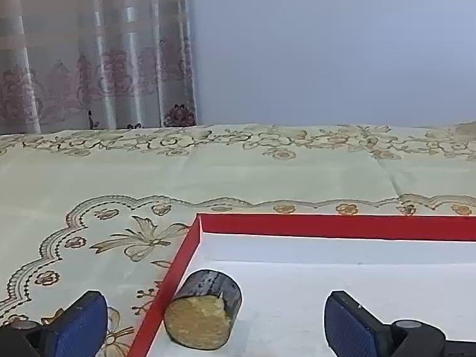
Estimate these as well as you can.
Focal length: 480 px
Judging by the image, how wide do you think the dark cut cylinder near (201,312) is?
a. 32 millimetres b. 64 millimetres
a.

Find the distance between the red-rimmed white tray near (461,275) and the camera.
a. 279 millimetres b. 451 millimetres
a.

